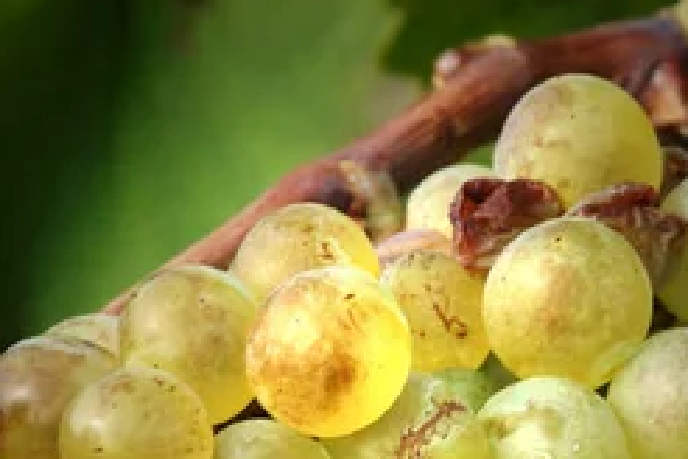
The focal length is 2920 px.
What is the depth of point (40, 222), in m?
0.443
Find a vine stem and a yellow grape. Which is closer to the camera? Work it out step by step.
Vine stem: pixel (437, 144), depth ≈ 30.1 cm
Yellow grape: pixel (328, 351), depth ≈ 25.5 cm
Comparison: 25.5 < 30.1
Closer to the camera: yellow grape
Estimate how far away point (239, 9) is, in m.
0.444
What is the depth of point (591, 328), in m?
0.265
